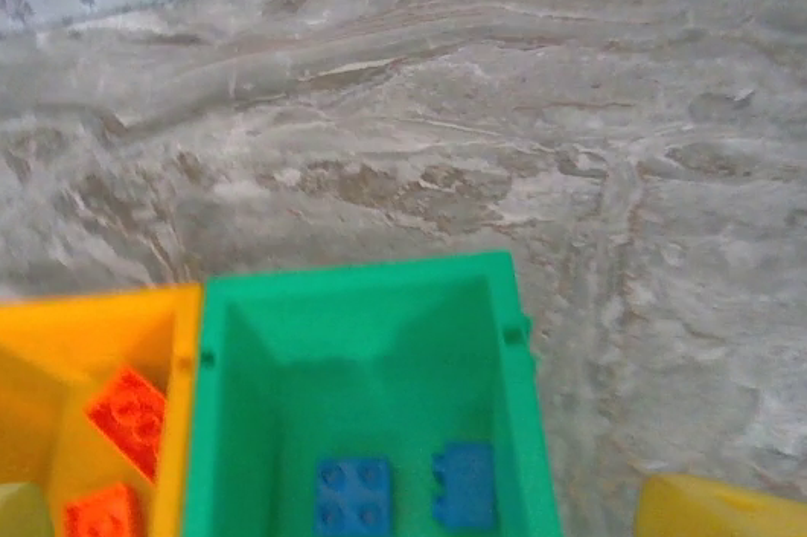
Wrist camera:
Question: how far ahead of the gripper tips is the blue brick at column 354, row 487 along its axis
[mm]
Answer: Ignoring sideways offset, the blue brick at column 354, row 487 is ahead of the fingertips along the approach axis by 116 mm.

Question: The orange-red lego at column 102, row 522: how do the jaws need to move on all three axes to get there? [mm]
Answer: The move that takes the tool tip to the orange-red lego at column 102, row 522, in its own frame, is 108 mm to the left, 142 mm down and 129 mm forward.

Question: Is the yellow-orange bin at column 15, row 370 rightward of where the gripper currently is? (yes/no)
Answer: no

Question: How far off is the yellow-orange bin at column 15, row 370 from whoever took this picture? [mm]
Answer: The range from the camera to the yellow-orange bin at column 15, row 370 is 282 mm.

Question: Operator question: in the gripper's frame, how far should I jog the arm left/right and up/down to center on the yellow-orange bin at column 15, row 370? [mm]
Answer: The sideways and vertical offset from the gripper's axis to the yellow-orange bin at column 15, row 370 is 154 mm to the left and 86 mm down.

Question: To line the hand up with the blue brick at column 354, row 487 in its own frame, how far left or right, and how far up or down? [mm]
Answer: The sideways and vertical offset from the gripper's axis to the blue brick at column 354, row 487 is 6 mm to the right and 109 mm down.

